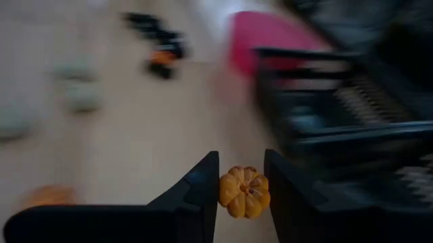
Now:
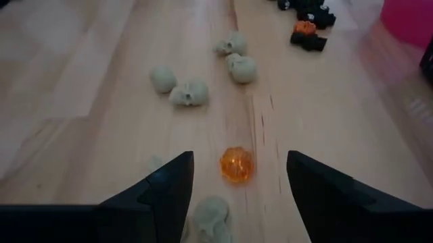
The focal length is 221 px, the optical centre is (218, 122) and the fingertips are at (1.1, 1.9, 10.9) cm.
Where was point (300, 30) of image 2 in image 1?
[154, 59]
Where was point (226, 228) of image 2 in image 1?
out of view
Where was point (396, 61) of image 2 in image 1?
[238, 89]
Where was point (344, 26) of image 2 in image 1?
[201, 58]
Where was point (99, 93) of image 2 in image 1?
out of view
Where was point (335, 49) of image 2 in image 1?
[188, 78]
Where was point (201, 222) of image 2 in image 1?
out of view
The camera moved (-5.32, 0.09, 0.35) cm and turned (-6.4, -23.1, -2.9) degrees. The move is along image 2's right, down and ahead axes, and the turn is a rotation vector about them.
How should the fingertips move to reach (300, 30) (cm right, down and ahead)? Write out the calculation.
In image 1: (154, 59)
Lens distortion: small
Corrected for the turn = (154, 59) rotated by (6.4, 23.1, 2.9) degrees = (248, 32)
Parallax in x = 248 − 300 = -52 px
Pixels from centre = 248 − 218 = 30 px
Depth = (focal length × move right − pixels from centre × move ahead) ÷ parallax = (221 × (-5.32) − 30 × 0.35) ÷ (-52) = (-1175.72 − 10.5) ÷ (-52) = -1186.22 ÷ (-52) = 22.8 cm
Right of the camera ≈ 8.5 cm
Down from the camera ≈ -9.7 cm
From the fingertips = (right, down, depth) − fingertips = (8.5, -9.7, 22.8) − (1.1, 1.9, 10.9) = (7.4, -11.6, 11.9) cm
If I closed now, would that point be between the fingertips? no
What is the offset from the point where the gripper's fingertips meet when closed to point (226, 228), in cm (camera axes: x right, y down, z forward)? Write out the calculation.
In image 1: out of view, so can't triangulate
Estimated depth ≈ 12.6 cm
Right of the camera = (x − centre x) × depth ÷ focal length = (226 − 218) × 12.6 ÷ 221 = 0.5 cm
Down from the camera = (y − centre y) × depth ÷ focal length = (228 − 122) × 12.6 ÷ 221 = 6.0 cm
From the fingertips = (right, down, depth) − fingertips = (0.5, 6.0, 12.6) − (1.1, 1.9, 10.9) = (-0.6, 4.1, 1.7) cm
If I closed now, would that point be between the fingertips? no
